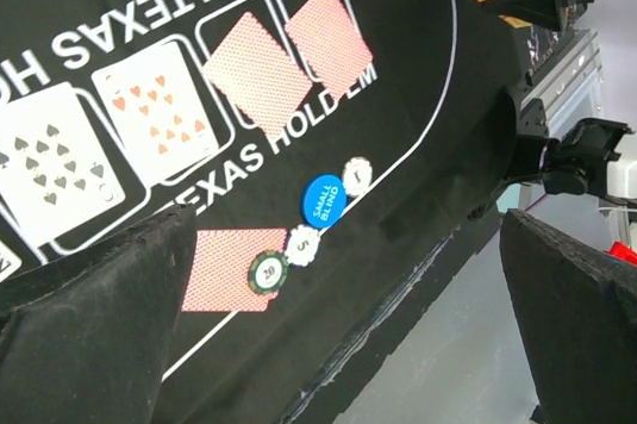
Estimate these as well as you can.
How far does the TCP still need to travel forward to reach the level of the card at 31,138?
0.126 m.
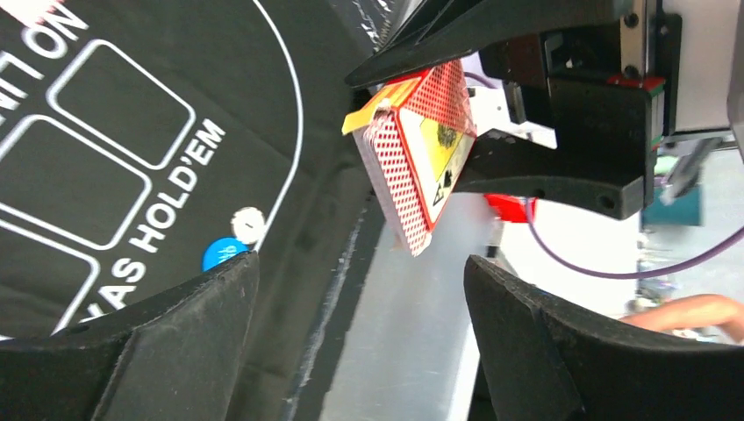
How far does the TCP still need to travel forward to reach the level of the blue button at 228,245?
0.140 m.
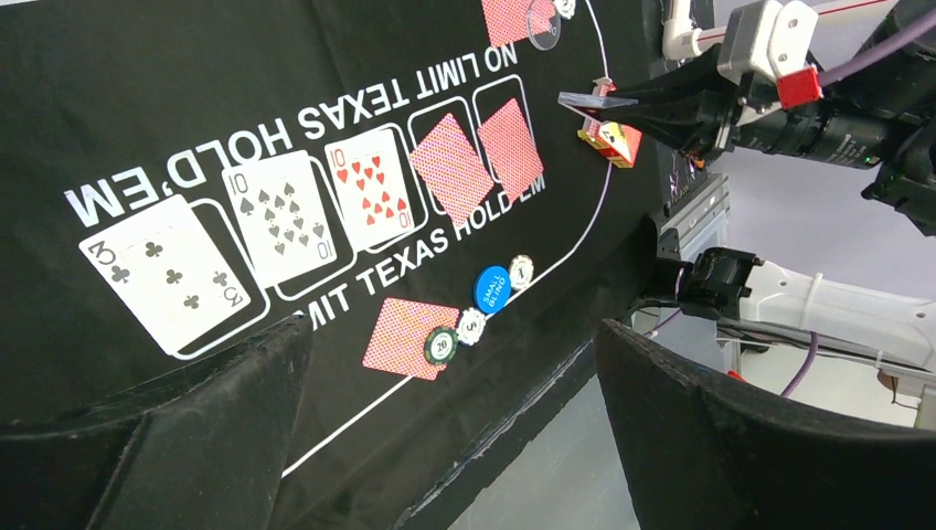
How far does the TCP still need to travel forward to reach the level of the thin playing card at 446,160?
0.274 m.
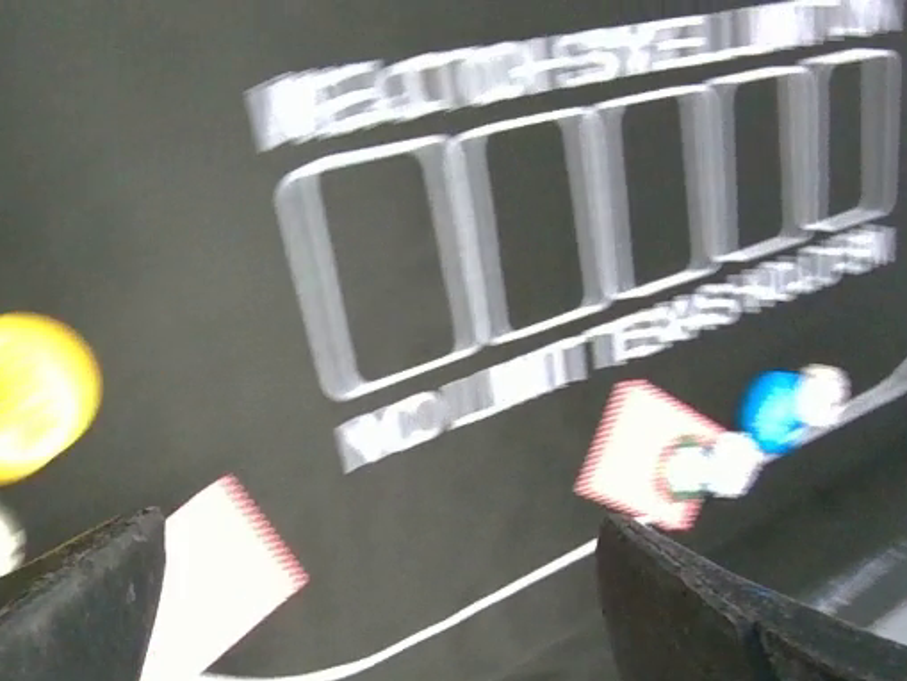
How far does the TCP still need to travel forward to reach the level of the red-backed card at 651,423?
0.190 m.
